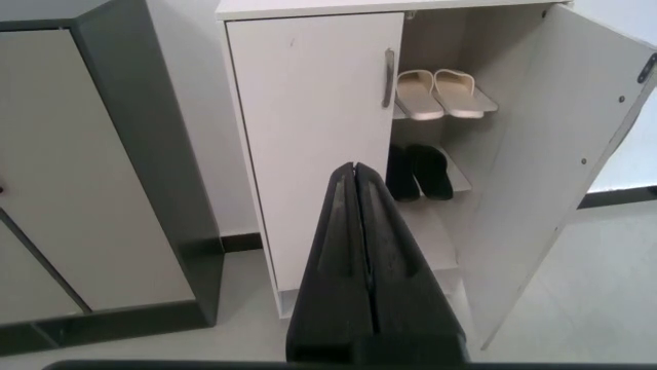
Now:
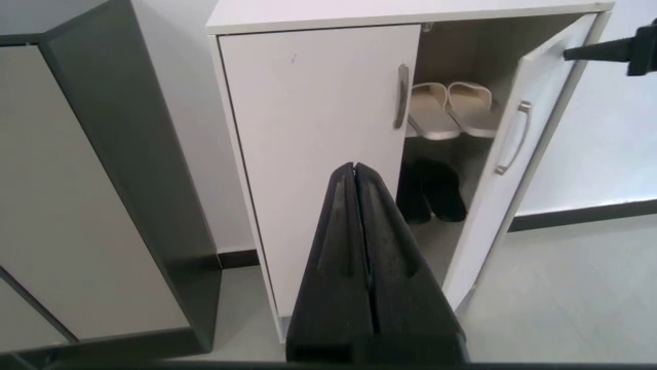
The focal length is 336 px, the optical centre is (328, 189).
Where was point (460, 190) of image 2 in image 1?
[447, 171]
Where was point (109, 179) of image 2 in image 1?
[126, 153]
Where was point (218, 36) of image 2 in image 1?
[225, 22]
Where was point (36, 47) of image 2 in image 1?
[68, 31]
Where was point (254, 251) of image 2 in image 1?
[257, 234]
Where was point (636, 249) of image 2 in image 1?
[619, 233]
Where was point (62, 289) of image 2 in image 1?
[79, 259]
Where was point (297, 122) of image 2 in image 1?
[295, 102]
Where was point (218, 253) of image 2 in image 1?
[221, 236]
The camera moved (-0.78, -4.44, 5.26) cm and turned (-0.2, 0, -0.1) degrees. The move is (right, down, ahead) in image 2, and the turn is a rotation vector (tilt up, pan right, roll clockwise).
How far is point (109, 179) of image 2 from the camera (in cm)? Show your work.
Same point in image 1: (126, 153)
Lens distortion: small
Corrected for the turn = (126, 153) rotated by (0.2, 0, 0.1) degrees = (126, 151)
Parallax in y = 151 - 179 = -28 px
Pixels from centre = 151 - 189 = -38 px
Depth = (focal length * move down - pixels from centre * move ahead) / parallax = (336 * (-4.44) - (-38) * 5.26) / (-28) = (-1491.84 - (-199.88)) / (-28) = -1291.96 / (-28) = 46.1 cm
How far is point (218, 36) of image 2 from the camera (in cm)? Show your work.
Same point in image 1: (225, 22)
Lens distortion: small
Corrected for the turn = (225, 22) rotated by (0.2, 0, 0.1) degrees = (225, 20)
Parallax in y = 20 - 36 = -16 px
Pixels from centre = 20 - 189 = -169 px
Depth = (focal length * move down - pixels from centre * move ahead) / parallax = (336 * (-4.44) - (-169) * 5.26) / (-16) = (-1491.84 - (-888.94)) / (-16) = -602.9 / (-16) = 37.7 cm
